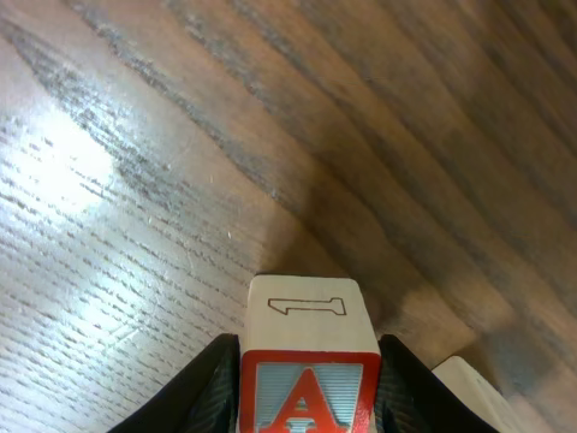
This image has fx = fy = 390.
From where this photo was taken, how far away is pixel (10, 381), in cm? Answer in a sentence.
Pixel (10, 381) has a depth from the camera of 11.9cm.

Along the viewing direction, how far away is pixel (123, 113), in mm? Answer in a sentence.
The camera sees pixel (123, 113) at a depth of 91mm.

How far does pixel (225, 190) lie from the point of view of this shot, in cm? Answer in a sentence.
Relative to the camera, pixel (225, 190) sits at a depth of 9.8cm.

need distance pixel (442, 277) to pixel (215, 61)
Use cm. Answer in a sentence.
From pixel (442, 277) to pixel (215, 61) it is 8.2cm.

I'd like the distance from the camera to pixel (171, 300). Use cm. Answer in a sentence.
From where the picture was taken, pixel (171, 300) is about 11.0cm away.

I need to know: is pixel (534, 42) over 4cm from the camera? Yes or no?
yes

